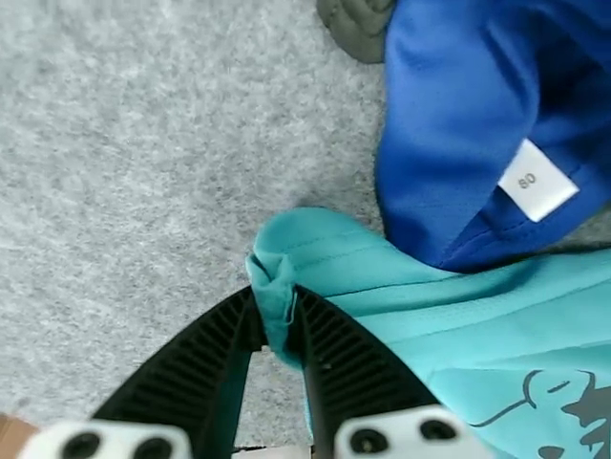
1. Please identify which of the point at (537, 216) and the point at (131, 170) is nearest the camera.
the point at (537, 216)
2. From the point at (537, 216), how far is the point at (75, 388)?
20.1 cm
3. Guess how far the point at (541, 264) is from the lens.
14.8 cm
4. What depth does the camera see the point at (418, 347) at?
15.5 cm
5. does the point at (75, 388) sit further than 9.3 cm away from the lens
yes
